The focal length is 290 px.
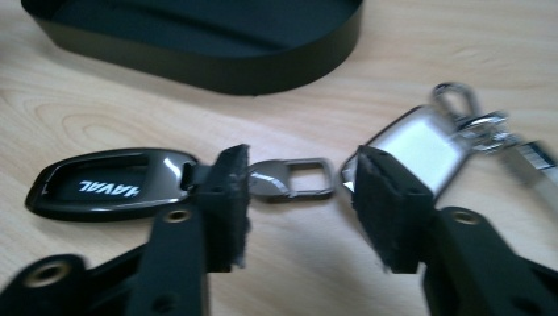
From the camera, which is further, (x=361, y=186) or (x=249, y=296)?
(x=249, y=296)

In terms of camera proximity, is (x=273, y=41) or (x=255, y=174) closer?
(x=255, y=174)

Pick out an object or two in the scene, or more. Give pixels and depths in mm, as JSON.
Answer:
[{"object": "black car key fob", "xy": [99, 188], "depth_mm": 140}, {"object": "silver tag", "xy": [420, 144], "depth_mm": 139}, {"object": "metal link", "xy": [296, 178], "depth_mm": 147}]

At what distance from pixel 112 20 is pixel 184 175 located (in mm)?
203

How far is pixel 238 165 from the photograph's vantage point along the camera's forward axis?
0.087 metres

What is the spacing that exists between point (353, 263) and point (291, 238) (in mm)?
28

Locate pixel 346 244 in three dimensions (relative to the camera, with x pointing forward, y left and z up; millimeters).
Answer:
(126, -30, -38)

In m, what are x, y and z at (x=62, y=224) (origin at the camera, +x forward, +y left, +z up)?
(0.147, 0.112, -0.035)

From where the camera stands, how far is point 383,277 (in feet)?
0.383

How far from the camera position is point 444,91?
0.169 meters

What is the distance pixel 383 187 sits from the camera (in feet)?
0.254

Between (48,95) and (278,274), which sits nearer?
(278,274)

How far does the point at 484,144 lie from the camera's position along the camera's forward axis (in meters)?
0.140

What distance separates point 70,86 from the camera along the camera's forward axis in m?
0.212

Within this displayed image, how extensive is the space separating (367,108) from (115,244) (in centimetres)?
15.3

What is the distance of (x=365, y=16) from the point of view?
220 millimetres

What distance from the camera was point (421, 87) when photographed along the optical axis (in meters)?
0.173

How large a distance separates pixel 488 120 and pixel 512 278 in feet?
0.385
